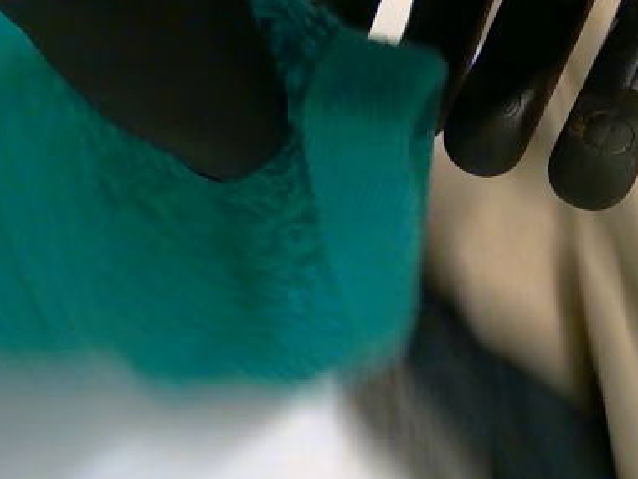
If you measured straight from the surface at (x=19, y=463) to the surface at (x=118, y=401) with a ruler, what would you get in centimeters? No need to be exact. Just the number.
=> 3
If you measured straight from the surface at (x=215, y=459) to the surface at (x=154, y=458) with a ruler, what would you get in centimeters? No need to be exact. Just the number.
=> 2
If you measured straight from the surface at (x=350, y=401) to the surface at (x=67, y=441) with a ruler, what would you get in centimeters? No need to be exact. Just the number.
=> 11
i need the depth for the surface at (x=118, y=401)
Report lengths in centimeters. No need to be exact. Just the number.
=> 19
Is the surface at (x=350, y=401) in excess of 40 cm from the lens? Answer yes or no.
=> no
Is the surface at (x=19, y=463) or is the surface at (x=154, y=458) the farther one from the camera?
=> surface at (x=154, y=458)
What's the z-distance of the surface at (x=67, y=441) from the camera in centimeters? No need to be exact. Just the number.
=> 18
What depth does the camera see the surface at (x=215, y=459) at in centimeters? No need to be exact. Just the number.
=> 21
